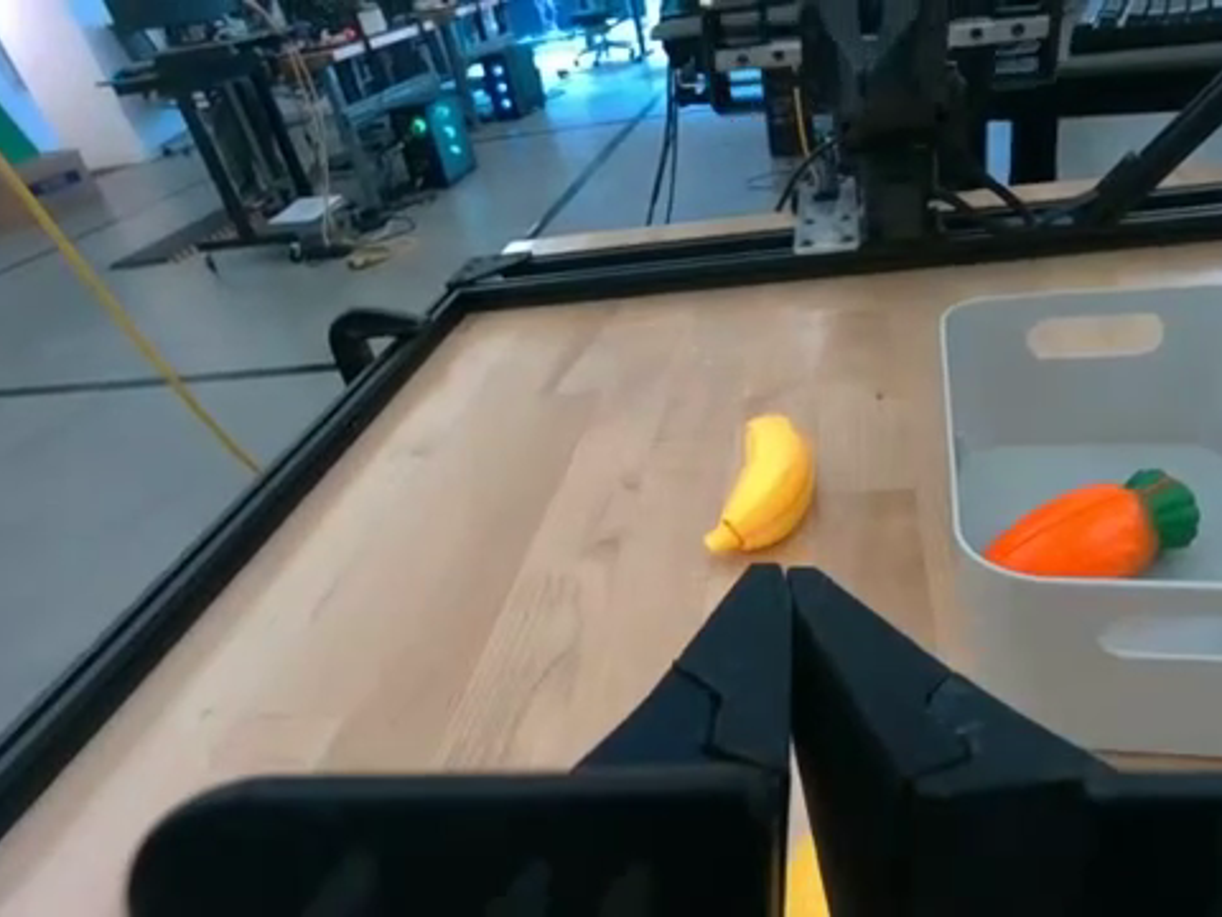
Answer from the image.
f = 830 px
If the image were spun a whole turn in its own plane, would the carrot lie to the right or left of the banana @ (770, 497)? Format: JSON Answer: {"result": "right"}
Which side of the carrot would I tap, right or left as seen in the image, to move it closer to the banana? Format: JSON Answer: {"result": "right"}
